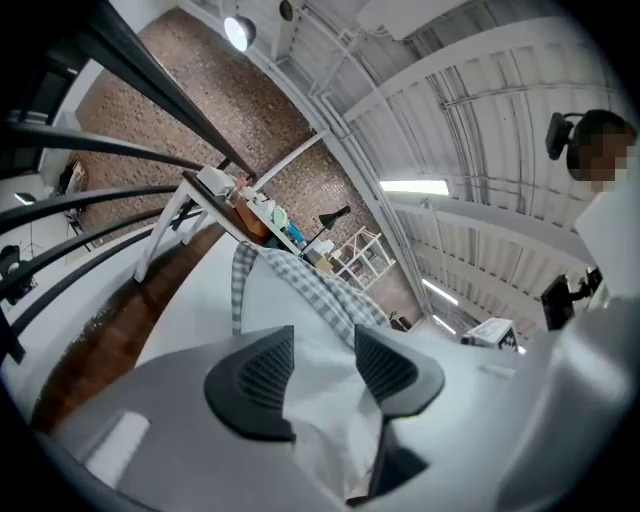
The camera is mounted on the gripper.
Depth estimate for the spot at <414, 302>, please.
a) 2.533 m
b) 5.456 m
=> b
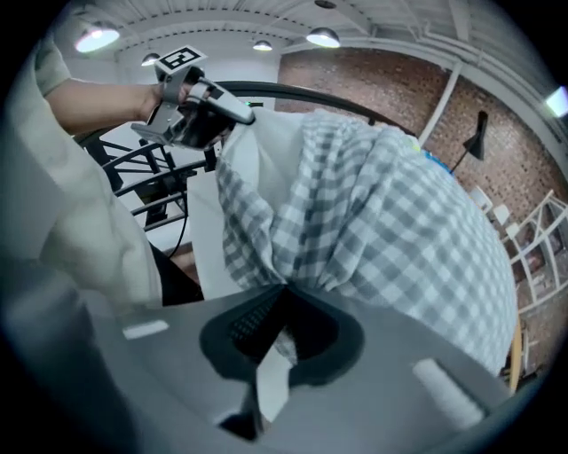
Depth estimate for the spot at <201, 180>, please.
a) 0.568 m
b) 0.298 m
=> b
